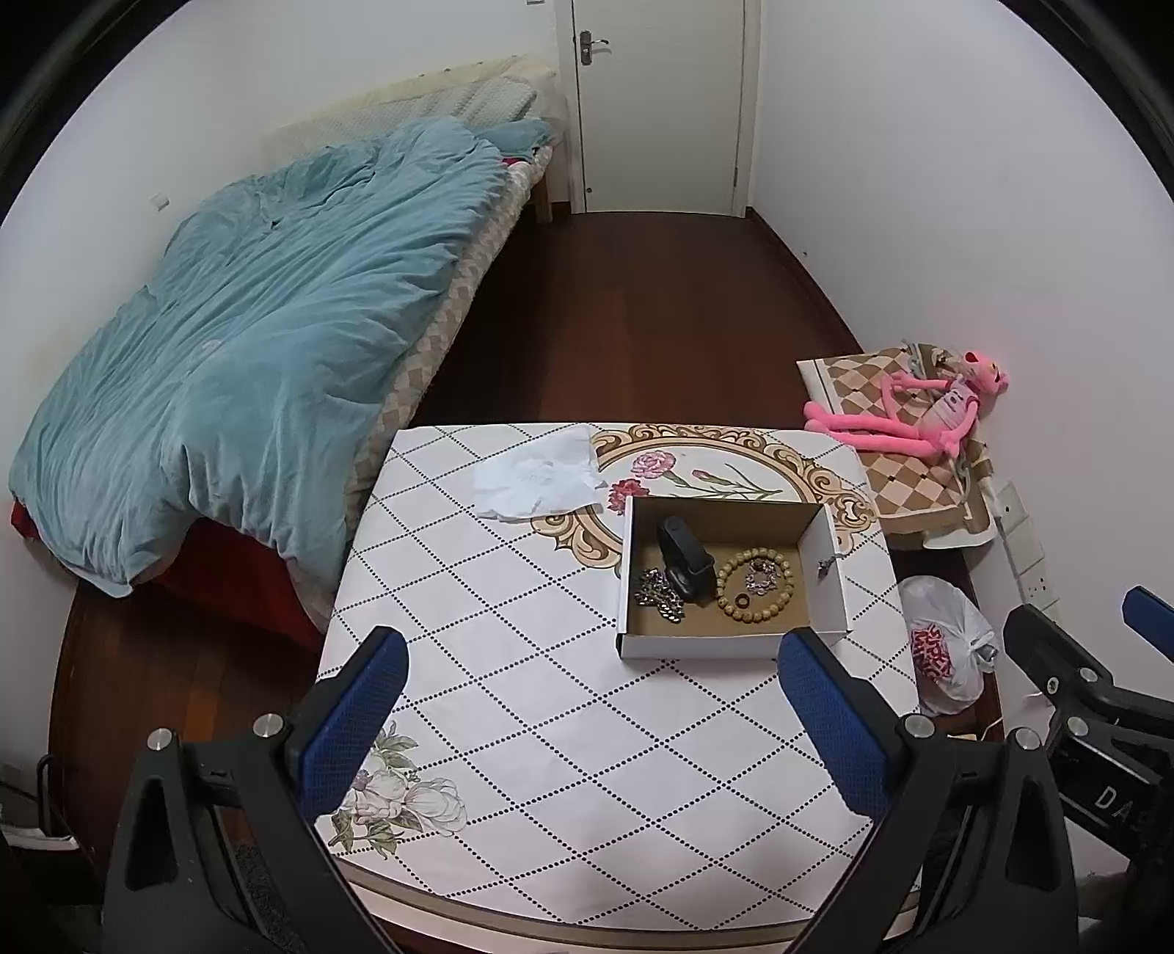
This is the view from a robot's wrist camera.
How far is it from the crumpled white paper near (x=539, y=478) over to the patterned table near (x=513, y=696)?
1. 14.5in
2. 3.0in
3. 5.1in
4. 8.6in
4
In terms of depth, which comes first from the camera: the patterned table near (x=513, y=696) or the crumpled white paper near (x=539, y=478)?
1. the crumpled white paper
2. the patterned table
2
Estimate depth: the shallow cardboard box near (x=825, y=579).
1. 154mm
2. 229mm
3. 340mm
3
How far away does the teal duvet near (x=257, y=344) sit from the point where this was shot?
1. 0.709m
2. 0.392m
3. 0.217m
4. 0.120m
2
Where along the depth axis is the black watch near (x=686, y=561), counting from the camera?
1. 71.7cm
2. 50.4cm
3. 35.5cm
3
